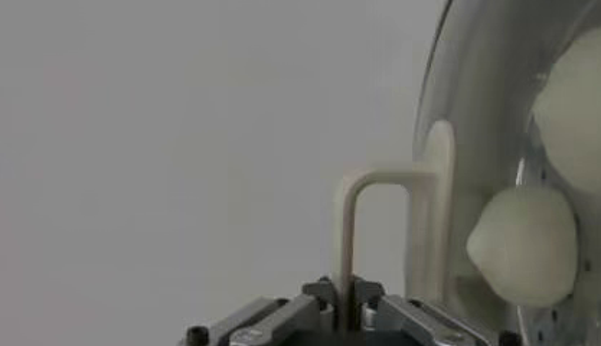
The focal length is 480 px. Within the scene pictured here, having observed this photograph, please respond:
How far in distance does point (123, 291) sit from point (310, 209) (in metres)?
0.221

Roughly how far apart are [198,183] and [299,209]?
113 millimetres

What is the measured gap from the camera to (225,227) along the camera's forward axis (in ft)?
1.710

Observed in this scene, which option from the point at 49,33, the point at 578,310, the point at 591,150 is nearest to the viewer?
the point at 591,150

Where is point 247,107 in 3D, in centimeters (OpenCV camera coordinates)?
(-5.7, -7.1, 51.7)

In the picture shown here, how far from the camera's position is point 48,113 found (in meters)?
0.510

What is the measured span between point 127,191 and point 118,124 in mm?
71

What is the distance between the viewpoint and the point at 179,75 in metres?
0.513

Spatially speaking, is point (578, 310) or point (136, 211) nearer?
point (578, 310)

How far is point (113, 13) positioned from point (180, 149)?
0.522 feet

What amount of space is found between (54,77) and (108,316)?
0.262 metres

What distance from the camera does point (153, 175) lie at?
0.517m

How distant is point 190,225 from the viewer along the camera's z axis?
0.520 meters

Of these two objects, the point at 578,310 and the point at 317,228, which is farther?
the point at 317,228

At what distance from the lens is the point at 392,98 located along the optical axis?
1.705ft

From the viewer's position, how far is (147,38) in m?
0.510

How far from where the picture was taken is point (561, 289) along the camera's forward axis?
24.8cm

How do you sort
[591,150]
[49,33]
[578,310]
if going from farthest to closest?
[49,33] > [578,310] > [591,150]

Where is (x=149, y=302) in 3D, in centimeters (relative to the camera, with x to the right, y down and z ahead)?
(-16.4, 14.0, 52.2)

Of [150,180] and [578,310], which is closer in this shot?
[578,310]

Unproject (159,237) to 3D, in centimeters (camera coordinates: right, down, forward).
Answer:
(-15.2, 6.9, 51.9)

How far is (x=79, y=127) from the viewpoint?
512 millimetres

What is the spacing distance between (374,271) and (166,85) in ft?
0.994
